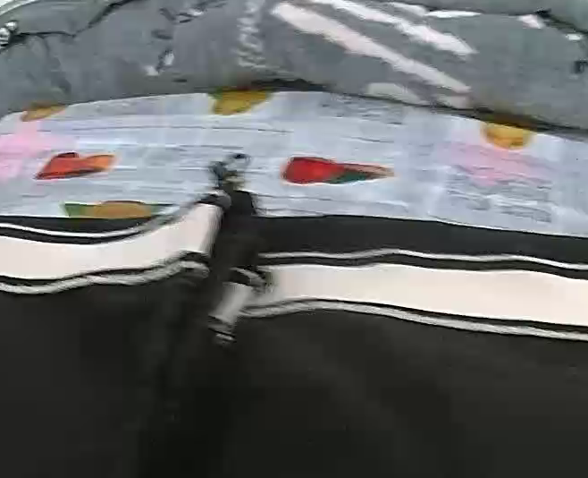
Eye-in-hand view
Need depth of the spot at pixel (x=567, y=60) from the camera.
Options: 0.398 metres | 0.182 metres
0.398 metres
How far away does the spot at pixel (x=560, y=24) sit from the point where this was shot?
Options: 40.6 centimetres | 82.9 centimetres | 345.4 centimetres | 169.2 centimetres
40.6 centimetres
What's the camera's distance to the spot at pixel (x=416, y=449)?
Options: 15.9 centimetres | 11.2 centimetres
15.9 centimetres
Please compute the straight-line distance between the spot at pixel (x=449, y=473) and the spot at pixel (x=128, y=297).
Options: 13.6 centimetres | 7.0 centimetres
13.6 centimetres
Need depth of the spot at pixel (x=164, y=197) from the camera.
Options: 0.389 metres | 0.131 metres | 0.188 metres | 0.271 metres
0.389 metres
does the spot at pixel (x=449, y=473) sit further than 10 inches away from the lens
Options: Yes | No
No
